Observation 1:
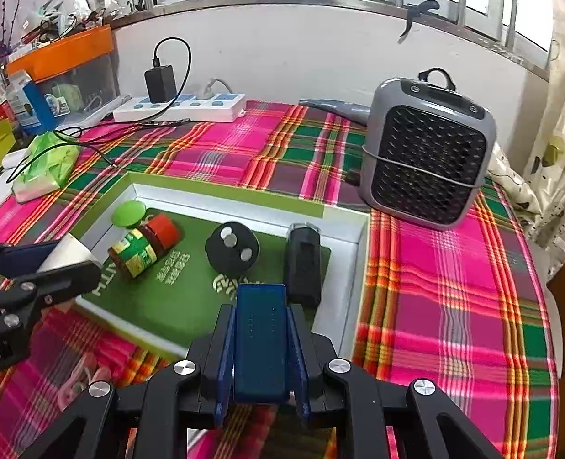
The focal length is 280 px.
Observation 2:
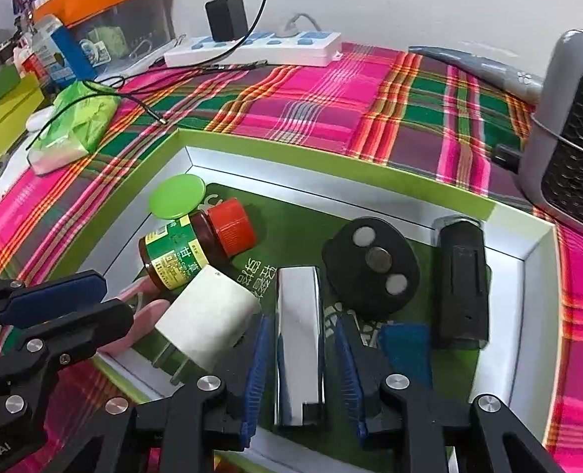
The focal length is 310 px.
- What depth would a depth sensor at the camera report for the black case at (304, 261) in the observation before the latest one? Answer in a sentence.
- It's roughly 19.7 cm from the lens.
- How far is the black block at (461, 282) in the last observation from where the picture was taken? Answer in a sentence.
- I'd say 11.9 cm.
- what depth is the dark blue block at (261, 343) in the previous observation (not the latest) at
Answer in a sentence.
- The camera is 10.3 cm from the dark blue block at (261, 343) in the previous observation (not the latest).
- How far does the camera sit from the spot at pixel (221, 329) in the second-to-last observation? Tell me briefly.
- Roughly 9.6 cm.
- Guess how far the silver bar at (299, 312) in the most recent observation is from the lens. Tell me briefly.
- Depth: 13.1 cm.
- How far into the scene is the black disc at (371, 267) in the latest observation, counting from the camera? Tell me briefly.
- Around 12.9 cm.
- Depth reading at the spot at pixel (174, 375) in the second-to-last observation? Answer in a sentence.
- Its depth is about 7.0 cm.
